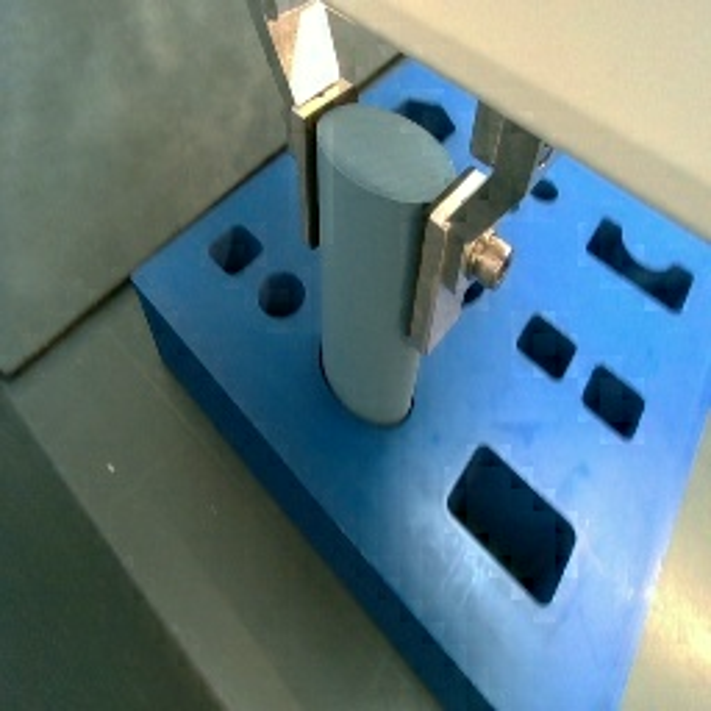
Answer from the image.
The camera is 20.7 centimeters above the work surface.
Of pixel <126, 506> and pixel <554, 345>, pixel <554, 345> is higher.
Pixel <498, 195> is 14.1 centimeters above the work surface.
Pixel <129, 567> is 0.0 centimeters above the work surface.
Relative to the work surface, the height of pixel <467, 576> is 4.9 centimeters.
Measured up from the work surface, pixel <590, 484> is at 4.8 centimeters.
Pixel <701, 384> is 4.8 centimeters above the work surface.
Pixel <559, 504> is 4.9 centimeters above the work surface.
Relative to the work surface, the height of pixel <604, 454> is 4.8 centimeters.
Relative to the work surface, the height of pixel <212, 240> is 4.8 centimeters.
